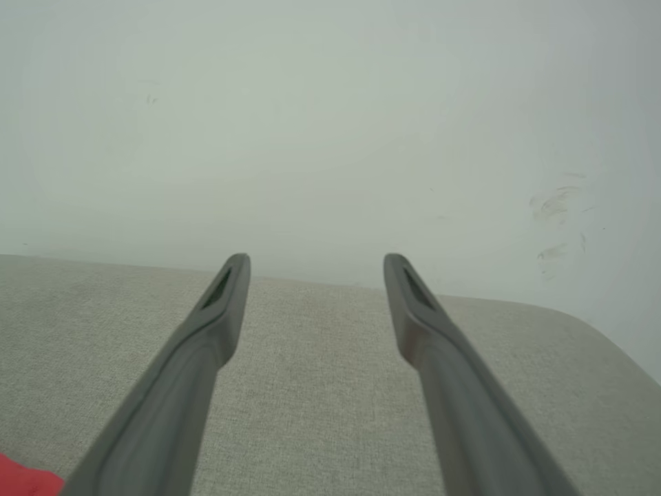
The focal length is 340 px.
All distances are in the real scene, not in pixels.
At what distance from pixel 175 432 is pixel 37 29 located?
82.9cm

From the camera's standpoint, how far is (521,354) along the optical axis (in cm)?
37.5

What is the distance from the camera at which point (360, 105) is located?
0.568m

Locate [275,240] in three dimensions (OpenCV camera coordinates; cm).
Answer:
(-11.0, -1.7, 66.9)

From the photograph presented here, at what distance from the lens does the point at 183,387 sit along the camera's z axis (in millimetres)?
67

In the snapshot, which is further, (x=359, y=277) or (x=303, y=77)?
(x=359, y=277)

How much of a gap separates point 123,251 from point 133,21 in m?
0.448

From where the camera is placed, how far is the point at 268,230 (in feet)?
2.174

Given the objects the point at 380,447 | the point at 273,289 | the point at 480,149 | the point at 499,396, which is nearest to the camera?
the point at 499,396

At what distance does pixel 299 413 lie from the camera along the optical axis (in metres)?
0.272

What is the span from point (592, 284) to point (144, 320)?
0.764 m

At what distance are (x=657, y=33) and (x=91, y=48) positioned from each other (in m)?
0.931

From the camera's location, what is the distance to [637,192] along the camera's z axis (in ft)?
1.930

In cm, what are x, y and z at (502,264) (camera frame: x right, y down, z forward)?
(32.6, 3.1, 65.3)

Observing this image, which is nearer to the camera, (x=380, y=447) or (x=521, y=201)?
(x=380, y=447)

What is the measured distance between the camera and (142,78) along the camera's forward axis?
1.890ft

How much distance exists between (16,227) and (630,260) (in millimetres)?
1282

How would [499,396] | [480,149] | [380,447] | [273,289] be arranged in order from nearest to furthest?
[499,396] → [380,447] → [273,289] → [480,149]

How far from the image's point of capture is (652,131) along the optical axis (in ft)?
1.814

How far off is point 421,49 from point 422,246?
334mm

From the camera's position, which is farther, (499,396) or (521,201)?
(521,201)

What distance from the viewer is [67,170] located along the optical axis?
2.142 ft

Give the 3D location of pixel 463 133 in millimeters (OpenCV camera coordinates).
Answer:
(223, -192, 573)
